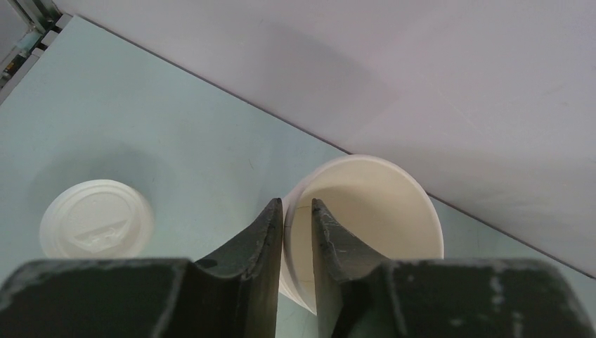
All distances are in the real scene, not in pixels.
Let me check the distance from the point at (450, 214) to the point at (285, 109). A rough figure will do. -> 32 cm.
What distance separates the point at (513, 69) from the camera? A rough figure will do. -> 23 cm.
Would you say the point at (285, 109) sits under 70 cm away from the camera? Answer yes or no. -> Yes.
